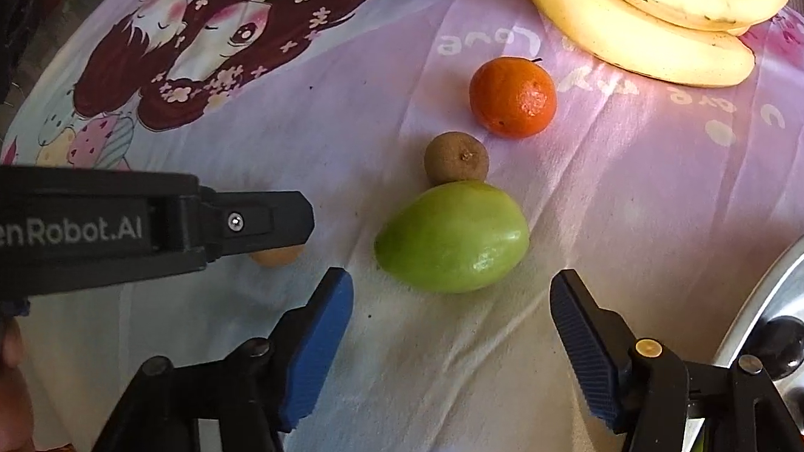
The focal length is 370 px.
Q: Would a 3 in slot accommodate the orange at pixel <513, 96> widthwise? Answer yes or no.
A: Yes
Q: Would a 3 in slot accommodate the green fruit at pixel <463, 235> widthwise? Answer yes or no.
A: Yes
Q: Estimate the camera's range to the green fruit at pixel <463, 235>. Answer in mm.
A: Around 117 mm.
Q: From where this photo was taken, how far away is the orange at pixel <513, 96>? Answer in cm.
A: 14.4 cm.
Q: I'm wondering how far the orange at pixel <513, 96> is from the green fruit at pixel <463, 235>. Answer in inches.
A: Somewhere around 2.4 in.
